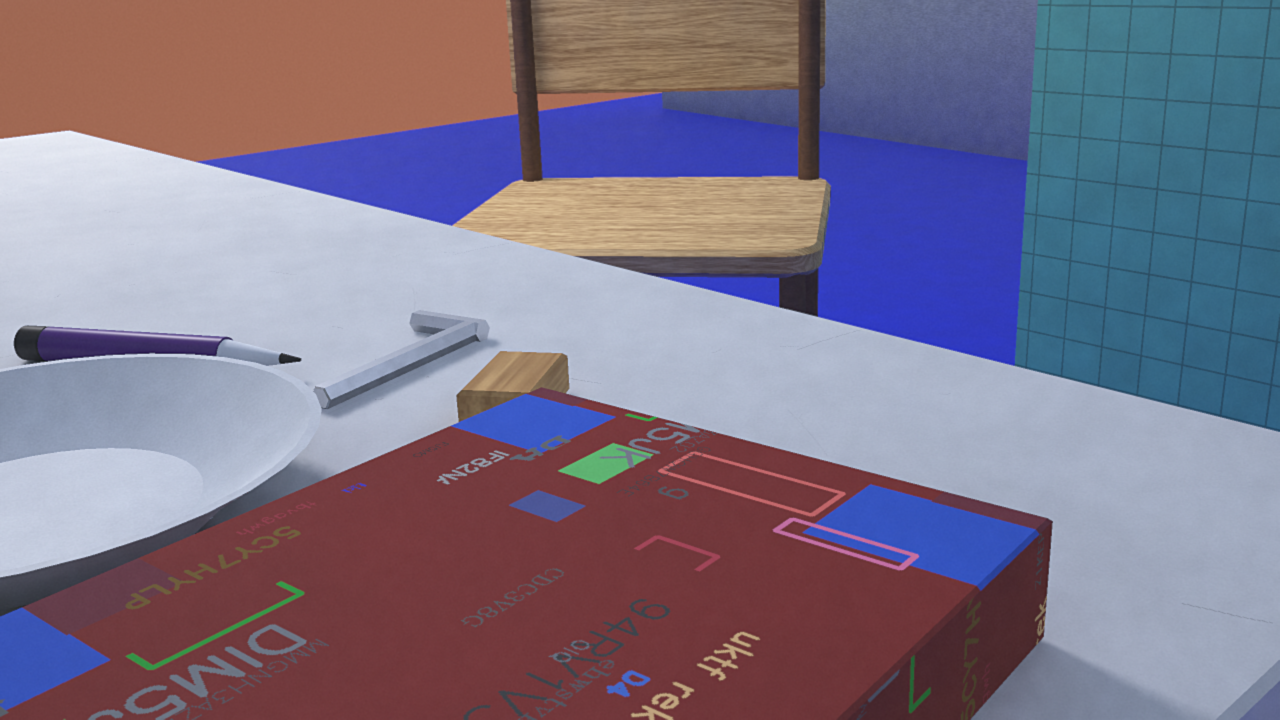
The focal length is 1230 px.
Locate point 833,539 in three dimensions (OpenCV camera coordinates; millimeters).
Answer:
(38, 35, 242)

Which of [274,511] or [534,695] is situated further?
[274,511]

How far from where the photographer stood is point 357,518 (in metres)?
0.259

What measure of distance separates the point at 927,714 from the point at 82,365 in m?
0.290

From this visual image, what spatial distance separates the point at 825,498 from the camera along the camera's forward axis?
25.9cm

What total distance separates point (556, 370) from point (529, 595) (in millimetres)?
171

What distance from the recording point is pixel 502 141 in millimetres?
5083

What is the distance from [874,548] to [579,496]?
6.5 centimetres

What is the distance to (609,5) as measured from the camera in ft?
5.302

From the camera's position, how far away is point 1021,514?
0.249m

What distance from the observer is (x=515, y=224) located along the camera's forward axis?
1.446 metres

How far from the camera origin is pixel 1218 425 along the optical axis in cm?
36.0

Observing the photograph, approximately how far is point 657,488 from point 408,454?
2.48 inches

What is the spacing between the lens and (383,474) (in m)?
0.280

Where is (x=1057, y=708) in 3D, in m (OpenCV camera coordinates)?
(0.079, 0.066, 0.234)

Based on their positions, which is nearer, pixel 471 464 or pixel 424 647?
pixel 424 647

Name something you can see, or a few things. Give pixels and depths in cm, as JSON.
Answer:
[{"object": "hex key", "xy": [407, 357], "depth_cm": 43.0}]
